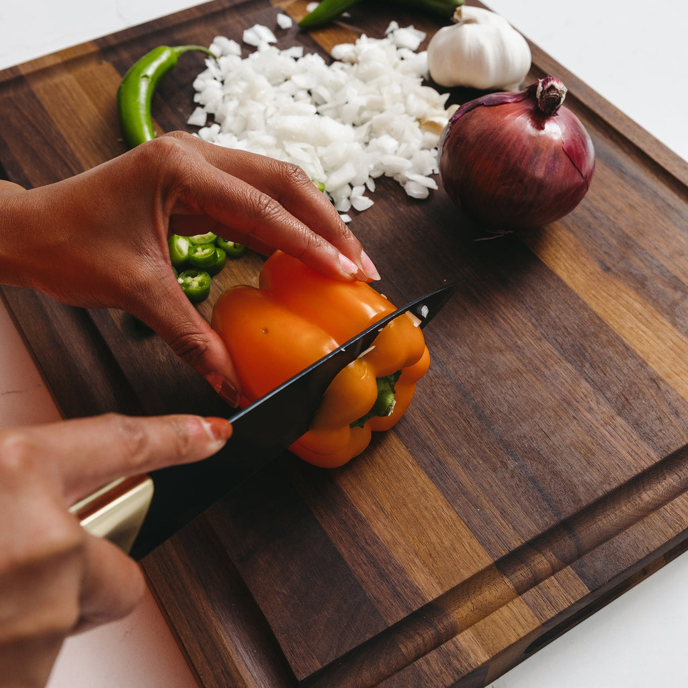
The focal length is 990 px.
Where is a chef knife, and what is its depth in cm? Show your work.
Position in the image: (258, 434)
Endpoints: (132, 547), (453, 283)
Apparent size = √((453 − 132)² + (547 − 283)²) = 416 px
Actual size ≈ 18.2 cm
Distance from the camera = focal length × actual size ÷ apparent size = 990 × 18.2 ÷ 416 = 43.3 cm
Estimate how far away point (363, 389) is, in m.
0.461
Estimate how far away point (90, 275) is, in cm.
46.9
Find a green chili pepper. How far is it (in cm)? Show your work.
Position in the image: (145, 90)
Endpoints: (122, 137), (168, 46)
Apparent size = √((168 − 122)² + (137 − 46)²) = 102 px
Actual size ≈ 6.3 cm
Distance from the camera = focal length × actual size ÷ apparent size = 990 × 6.3 ÷ 102 = 61.1 cm
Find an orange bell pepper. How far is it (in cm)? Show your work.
Position in the image: (312, 334)
Endpoints: (236, 286), (401, 414)
Apparent size = √((401 − 236)² + (414 − 286)²) = 209 px
Actual size ≈ 10.1 cm
Distance from the camera = focal length × actual size ÷ apparent size = 990 × 10.1 ÷ 209 = 47.8 cm
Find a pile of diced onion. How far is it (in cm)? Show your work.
Position in the image: (328, 110)
Endpoints: (195, 81), (440, 133)
Apparent size = √((440 − 195)² + (133 − 81)²) = 250 px
Actual size ≈ 15.7 cm
Distance from the camera = focal length × actual size ÷ apparent size = 990 × 15.7 ÷ 250 = 62.2 cm
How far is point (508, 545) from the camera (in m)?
0.481
